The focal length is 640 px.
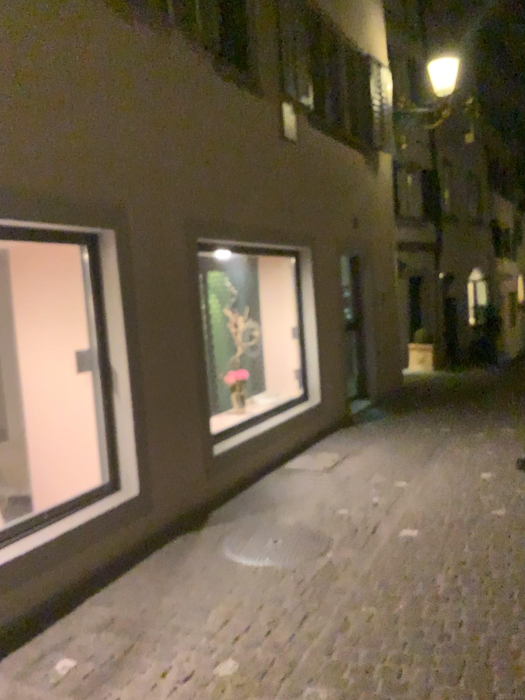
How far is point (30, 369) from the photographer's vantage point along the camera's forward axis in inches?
170

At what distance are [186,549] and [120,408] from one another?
0.98 meters

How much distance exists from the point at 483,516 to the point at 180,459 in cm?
212

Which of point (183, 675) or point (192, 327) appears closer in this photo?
point (183, 675)

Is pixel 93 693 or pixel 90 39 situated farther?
pixel 90 39

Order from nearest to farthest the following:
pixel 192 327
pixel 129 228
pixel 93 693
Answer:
1. pixel 93 693
2. pixel 129 228
3. pixel 192 327

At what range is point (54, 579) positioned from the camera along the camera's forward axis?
3486 mm

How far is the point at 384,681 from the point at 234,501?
2.46 meters

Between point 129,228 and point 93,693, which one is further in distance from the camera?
point 129,228

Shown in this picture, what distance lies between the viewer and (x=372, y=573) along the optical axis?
3502 mm

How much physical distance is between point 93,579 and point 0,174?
226cm

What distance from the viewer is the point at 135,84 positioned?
4.34 m

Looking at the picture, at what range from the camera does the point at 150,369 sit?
4.48 metres

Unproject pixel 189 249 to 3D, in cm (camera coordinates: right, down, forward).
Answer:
(-55, -77, 490)

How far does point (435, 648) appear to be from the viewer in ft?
8.97

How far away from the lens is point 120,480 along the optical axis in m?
4.17

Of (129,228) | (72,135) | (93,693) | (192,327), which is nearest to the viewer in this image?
(93,693)

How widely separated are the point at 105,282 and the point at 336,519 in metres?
2.20

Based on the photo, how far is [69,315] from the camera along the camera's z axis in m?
4.25

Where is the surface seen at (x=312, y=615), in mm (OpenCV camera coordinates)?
(243, 1284, 3122)

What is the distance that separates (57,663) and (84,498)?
124cm

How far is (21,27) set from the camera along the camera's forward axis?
3.39 meters

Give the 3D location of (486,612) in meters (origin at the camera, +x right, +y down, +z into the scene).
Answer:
(1.03, 1.21, 2.98)
